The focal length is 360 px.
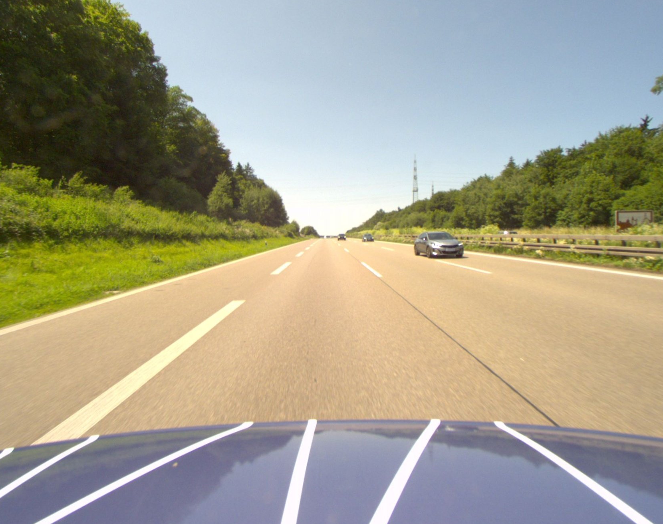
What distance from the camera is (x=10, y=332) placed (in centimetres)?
685

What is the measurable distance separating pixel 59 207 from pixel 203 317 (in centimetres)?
1604

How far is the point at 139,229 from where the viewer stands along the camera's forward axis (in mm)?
22042

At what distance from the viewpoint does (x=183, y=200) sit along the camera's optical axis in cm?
4720

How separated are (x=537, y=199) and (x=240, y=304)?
2853 inches

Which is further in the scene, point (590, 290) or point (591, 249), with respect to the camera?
point (591, 249)

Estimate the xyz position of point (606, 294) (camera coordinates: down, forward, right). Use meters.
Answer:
(0.75, 9.17, 6.55)

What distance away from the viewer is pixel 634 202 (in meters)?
49.1

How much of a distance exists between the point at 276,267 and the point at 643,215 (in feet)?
136

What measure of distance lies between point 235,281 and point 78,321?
6189 millimetres

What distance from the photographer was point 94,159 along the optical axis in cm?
4185

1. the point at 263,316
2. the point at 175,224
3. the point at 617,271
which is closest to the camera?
the point at 263,316

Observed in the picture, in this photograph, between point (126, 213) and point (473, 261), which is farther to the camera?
point (126, 213)

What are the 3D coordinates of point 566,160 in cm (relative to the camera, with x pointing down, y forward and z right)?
(-2241, 8134, 5110)

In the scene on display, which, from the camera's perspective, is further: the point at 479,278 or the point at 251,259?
the point at 251,259

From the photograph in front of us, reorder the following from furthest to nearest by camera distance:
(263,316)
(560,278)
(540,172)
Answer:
(540,172) → (560,278) → (263,316)

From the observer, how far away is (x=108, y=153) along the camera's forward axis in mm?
38217

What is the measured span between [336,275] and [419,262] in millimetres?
6457

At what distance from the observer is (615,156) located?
55.3 m

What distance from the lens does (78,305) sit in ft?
29.9

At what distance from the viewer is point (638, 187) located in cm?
5086

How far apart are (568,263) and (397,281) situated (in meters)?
8.50

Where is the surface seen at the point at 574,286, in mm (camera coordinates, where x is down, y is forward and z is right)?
(632, 10459, 6646)
